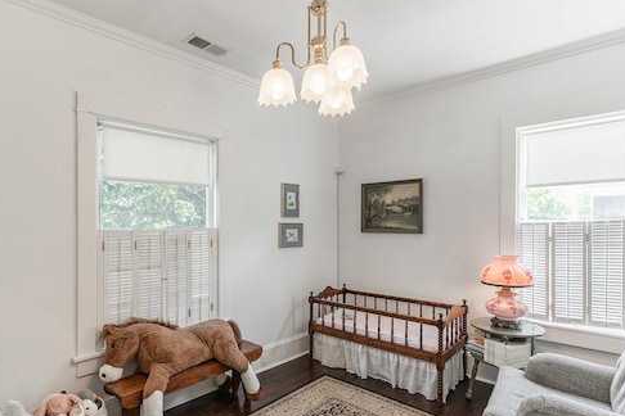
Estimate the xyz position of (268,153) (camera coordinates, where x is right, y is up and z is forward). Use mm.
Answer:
(-461, 539, 3539)

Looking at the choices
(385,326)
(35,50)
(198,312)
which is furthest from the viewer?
(385,326)

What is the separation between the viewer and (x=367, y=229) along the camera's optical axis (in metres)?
4.10

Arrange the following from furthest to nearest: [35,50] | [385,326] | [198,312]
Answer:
[385,326]
[198,312]
[35,50]

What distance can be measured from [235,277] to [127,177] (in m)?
1.27

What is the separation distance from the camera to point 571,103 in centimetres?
301

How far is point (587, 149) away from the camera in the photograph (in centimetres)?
303

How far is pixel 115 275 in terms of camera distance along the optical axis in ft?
7.77

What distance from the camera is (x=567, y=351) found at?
2974 millimetres

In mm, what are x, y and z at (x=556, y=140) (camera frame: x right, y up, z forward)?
(1986, 547, 3156)

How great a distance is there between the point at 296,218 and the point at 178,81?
1769mm

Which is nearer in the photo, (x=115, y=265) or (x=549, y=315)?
(x=115, y=265)

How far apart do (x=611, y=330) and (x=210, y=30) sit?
3679mm

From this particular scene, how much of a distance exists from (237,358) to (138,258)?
41.1 inches

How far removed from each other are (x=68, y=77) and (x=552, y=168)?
372 cm

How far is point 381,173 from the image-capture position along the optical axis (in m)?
4.04

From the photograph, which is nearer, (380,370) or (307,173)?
(380,370)

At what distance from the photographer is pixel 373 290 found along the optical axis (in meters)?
4.03

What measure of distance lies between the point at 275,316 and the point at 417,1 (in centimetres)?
286

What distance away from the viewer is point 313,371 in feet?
11.1

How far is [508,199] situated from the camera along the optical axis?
3.24 meters

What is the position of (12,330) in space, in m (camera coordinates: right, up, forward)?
(-1.79, -0.73, 1.92)

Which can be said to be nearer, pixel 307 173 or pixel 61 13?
pixel 61 13
